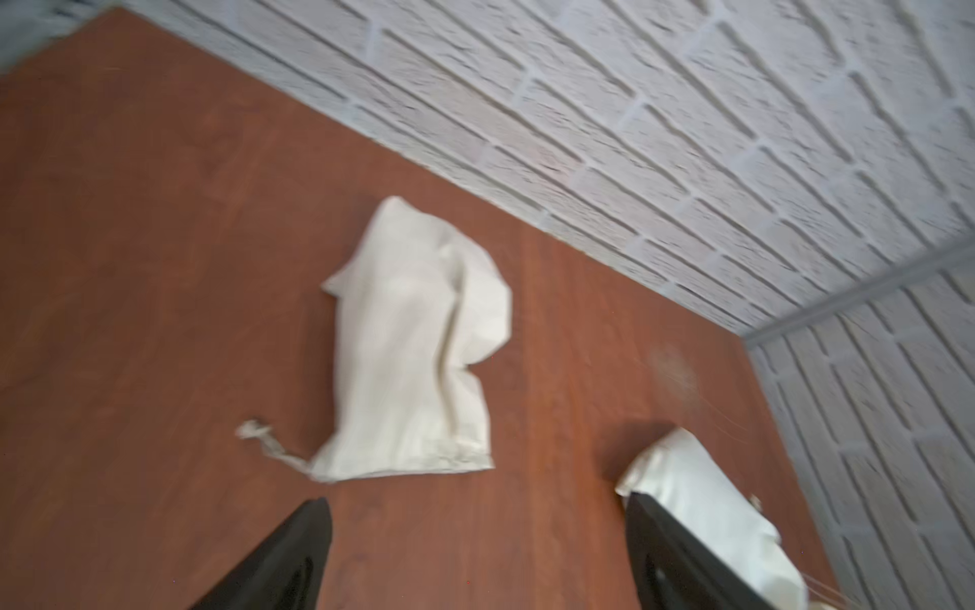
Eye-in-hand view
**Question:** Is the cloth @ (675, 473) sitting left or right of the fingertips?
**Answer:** right

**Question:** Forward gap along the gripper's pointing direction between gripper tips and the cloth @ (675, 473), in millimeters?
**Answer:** 190 millimetres

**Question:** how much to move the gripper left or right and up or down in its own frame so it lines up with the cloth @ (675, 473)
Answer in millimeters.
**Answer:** 208 millimetres right, 216 millimetres down

